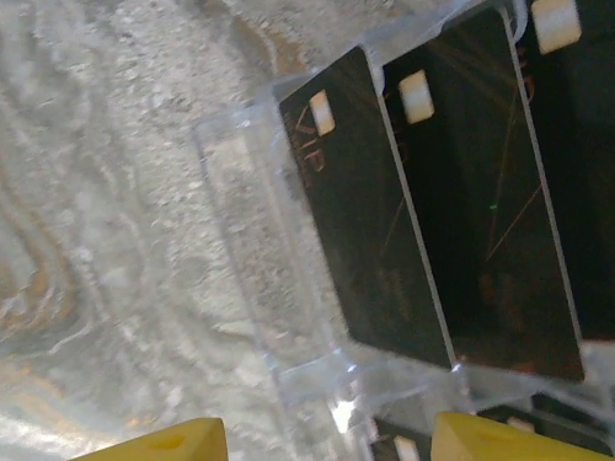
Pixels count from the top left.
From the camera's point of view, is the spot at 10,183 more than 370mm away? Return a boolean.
false

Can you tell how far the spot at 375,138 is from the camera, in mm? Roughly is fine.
121

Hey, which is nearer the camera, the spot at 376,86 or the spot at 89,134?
spot at 376,86

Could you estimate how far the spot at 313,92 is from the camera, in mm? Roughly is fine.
140

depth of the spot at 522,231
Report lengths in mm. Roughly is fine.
108

